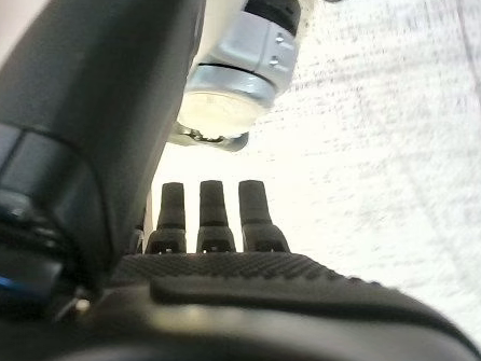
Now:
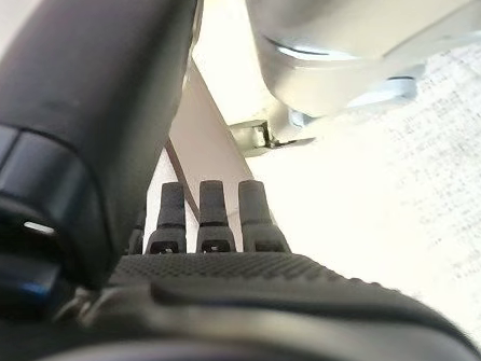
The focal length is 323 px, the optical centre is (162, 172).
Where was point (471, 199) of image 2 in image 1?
[364, 259]
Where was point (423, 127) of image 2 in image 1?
[347, 173]
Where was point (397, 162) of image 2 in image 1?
[311, 197]
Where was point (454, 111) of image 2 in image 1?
[382, 169]
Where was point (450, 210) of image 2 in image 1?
[340, 262]
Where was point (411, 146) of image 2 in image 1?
[329, 186]
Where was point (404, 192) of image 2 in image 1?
[306, 228]
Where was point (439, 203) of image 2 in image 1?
[333, 251]
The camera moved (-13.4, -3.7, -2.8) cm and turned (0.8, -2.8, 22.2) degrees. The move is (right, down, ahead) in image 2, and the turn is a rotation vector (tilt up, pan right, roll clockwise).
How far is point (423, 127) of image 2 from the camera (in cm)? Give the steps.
In image 1: (347, 173)
Lens distortion: small
With the camera's turn undone = (347, 173) rotated by (-0.8, 2.8, -22.2) degrees = (355, 102)
Shift in x = 355 - 423 = -68 px
Pixels from centre = 355 - 162 = 193 px
Depth = (focal length · move right - pixels from centre · move ahead) / shift = (323 · (-13.4) - 193 · (-2.8)) / (-68) = (-4328.2 - (-540.4)) / (-68) = -3787.8 / (-68) = 55.7 cm
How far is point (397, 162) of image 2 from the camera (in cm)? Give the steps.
In image 1: (311, 197)
Lens distortion: small
With the camera's turn undone = (311, 197) rotated by (-0.8, 2.8, -22.2) degrees = (329, 139)
Shift in x = 329 - 397 = -68 px
Pixels from centre = 329 - 162 = 167 px
Depth = (focal length · move right - pixels from centre · move ahead) / shift = (323 · (-13.4) - 167 · (-2.8)) / (-68) = (-4328.2 - (-467.6)) / (-68) = -3860.6 / (-68) = 56.8 cm
